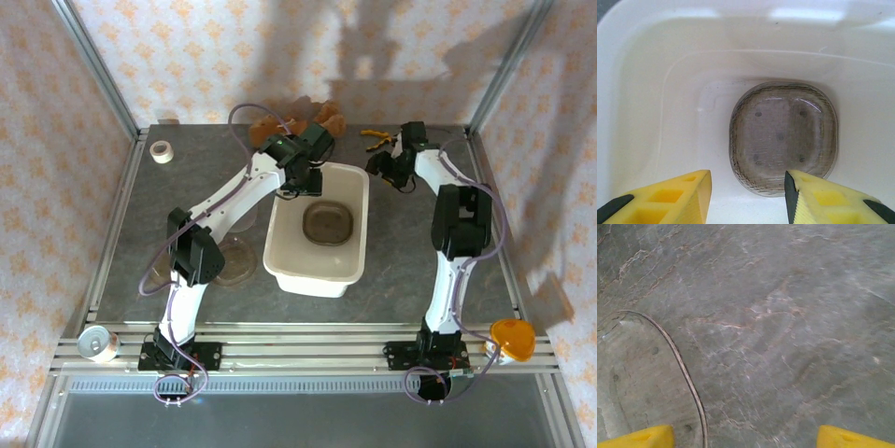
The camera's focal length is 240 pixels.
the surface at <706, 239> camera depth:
16 cm
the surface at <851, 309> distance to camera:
12 cm
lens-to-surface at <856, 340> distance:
12 cm
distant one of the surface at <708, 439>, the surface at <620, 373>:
the surface at <620, 373>
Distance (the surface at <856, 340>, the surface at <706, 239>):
11 cm
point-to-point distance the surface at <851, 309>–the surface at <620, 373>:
20 cm
